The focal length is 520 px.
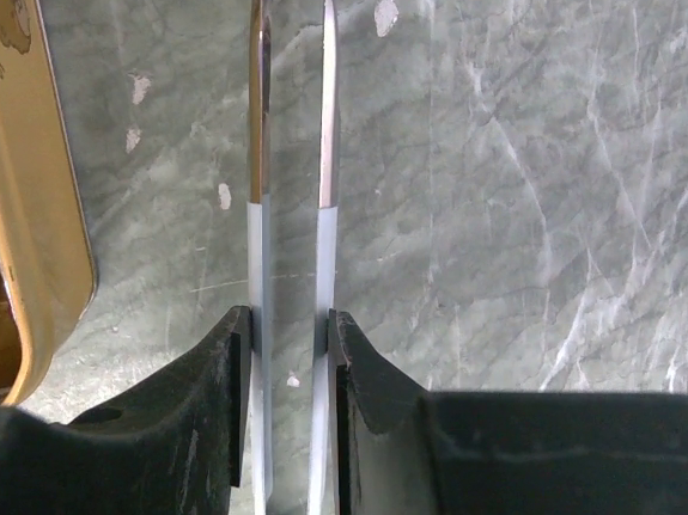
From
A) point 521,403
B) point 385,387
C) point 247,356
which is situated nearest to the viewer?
point 521,403

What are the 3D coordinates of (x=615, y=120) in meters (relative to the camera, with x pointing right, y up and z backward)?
(0.098, 0.050, -0.192)

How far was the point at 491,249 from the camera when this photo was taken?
190mm

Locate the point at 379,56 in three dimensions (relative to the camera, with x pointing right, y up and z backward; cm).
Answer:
(1.1, 6.4, -16.5)

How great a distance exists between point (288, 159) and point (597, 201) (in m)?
0.117

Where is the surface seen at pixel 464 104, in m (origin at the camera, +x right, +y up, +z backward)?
(0.040, 0.051, -0.176)

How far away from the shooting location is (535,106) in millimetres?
183

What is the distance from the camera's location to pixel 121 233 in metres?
0.154

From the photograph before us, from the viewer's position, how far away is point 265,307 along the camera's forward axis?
0.159 metres

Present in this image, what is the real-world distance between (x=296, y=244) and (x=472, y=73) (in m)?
0.081

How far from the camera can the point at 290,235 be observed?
16.9 cm

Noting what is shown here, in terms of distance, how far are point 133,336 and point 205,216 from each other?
0.045m

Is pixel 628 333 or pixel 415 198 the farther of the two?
pixel 628 333

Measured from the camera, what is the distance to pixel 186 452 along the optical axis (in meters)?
0.068

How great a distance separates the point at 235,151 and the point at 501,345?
121mm

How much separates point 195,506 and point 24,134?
9.1 cm

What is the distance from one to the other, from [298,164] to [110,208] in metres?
0.059

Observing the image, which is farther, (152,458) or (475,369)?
(475,369)

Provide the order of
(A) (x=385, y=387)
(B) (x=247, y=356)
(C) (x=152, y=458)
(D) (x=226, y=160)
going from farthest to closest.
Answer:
1. (D) (x=226, y=160)
2. (B) (x=247, y=356)
3. (A) (x=385, y=387)
4. (C) (x=152, y=458)

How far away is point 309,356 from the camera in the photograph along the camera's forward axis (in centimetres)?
17.9

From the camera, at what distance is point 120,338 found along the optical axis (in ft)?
0.527

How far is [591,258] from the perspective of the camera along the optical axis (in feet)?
0.664
